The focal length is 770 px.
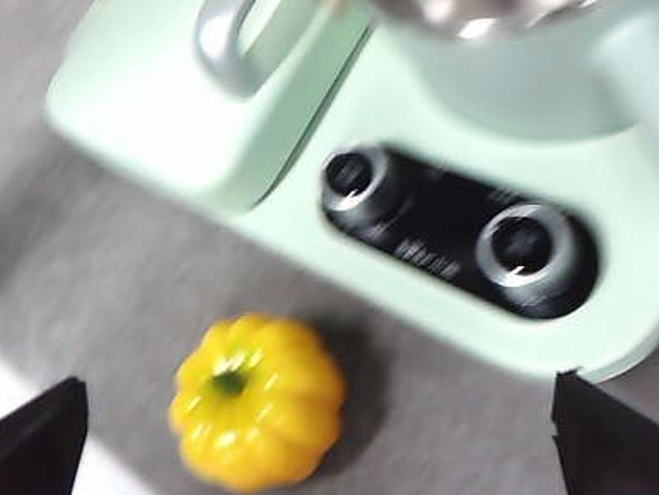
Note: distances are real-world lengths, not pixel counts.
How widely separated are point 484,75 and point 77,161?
34.9cm

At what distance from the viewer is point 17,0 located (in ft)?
2.16

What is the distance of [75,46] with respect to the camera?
0.44 meters

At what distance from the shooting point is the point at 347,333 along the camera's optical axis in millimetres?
395

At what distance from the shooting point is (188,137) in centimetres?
37.2

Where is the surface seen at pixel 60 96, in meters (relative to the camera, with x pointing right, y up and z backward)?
(-0.153, 0.086, -0.433)

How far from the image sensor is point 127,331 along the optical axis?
465 mm

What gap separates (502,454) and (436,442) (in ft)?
0.10

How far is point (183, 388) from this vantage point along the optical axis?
368 millimetres

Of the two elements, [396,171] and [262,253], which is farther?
[262,253]

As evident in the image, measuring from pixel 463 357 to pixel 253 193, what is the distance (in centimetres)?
12.7

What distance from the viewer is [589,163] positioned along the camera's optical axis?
0.31 metres

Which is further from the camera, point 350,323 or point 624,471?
point 350,323

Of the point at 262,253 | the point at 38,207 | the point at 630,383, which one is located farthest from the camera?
the point at 38,207

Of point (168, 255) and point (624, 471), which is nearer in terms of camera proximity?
point (624, 471)

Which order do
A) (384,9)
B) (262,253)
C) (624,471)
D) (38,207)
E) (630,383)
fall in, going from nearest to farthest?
(624,471) → (384,9) → (630,383) → (262,253) → (38,207)

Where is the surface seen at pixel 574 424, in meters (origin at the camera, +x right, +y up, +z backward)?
(0.035, -0.025, -0.112)

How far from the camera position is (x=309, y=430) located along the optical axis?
34.4 cm

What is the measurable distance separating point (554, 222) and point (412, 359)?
0.12 metres

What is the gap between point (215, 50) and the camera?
343 millimetres

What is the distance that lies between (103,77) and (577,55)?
0.26m

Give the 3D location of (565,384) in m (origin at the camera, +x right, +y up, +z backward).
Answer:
(0.036, -0.021, -0.118)

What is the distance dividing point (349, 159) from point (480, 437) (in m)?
0.14
